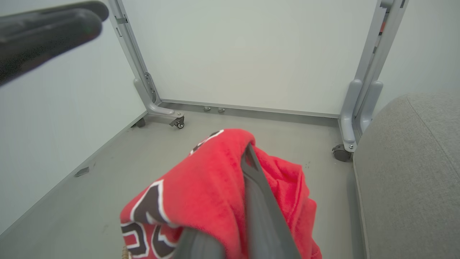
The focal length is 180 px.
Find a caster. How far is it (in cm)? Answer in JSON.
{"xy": [342, 155], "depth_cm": 62.2}
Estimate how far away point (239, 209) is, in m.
0.065
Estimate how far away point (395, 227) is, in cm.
26.2
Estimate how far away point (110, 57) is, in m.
0.697
